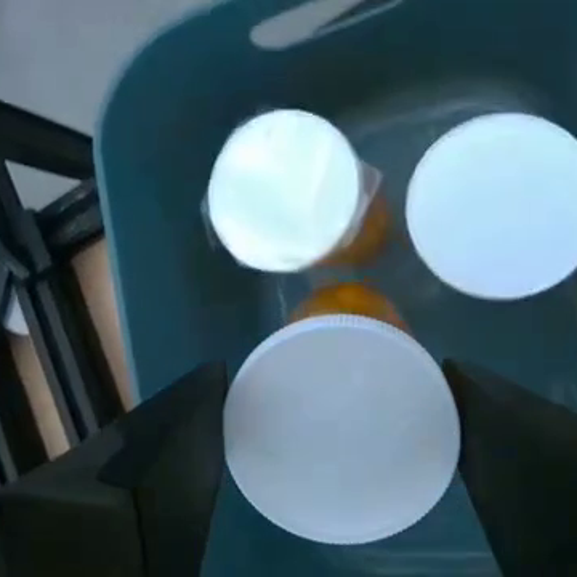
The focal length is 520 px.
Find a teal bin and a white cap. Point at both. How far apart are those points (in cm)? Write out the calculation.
Teal bin: at (409, 64), depth ≈ 17.4 cm
White cap: at (342, 433), depth ≈ 9.8 cm
Offset in the image plane ≈ 10.8 cm
Depth offset = 17.4 - 9.8 = 7.6 cm
Straight-line distance = √(offset in the image plane² + depth offset²) = √(10.8² + 7.6²) = 13.2 cm
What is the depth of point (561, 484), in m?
0.07
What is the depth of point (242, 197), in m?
0.14
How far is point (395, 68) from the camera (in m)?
0.17
